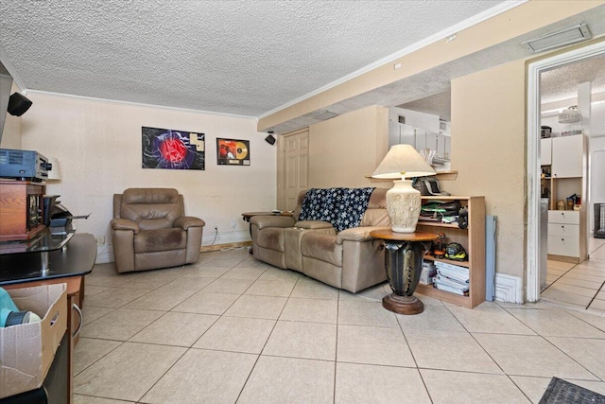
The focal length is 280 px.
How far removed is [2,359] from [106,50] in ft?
9.45

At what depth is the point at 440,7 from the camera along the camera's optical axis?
6.61 ft

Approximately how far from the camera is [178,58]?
2.76 m

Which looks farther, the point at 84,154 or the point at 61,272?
the point at 84,154

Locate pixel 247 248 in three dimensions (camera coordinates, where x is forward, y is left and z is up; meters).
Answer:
(4.76, 0.93, -0.78)

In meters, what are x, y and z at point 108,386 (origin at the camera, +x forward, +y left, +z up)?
(1.38, 0.94, -0.90)

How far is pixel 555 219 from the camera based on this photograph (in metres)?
4.03

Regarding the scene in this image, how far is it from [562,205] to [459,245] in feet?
9.72

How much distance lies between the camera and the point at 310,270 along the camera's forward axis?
2949mm

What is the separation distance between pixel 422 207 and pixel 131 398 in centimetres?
250

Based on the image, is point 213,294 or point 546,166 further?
point 546,166

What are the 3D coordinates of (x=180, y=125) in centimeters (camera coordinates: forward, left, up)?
(441, 190, 119)

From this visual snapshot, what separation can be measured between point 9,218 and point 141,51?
6.07ft

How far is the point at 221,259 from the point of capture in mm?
3977

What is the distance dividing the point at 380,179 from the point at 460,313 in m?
1.74

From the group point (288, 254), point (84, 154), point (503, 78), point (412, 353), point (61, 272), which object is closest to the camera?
point (61, 272)

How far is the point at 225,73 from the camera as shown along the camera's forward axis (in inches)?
123

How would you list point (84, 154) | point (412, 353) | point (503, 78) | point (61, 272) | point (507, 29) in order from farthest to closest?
1. point (84, 154)
2. point (503, 78)
3. point (507, 29)
4. point (412, 353)
5. point (61, 272)

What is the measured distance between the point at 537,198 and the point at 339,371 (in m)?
2.12

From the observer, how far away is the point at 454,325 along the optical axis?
1.99 metres

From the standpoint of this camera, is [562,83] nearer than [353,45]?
No

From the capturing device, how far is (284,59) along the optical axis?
9.23 ft

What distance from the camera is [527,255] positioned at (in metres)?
2.35
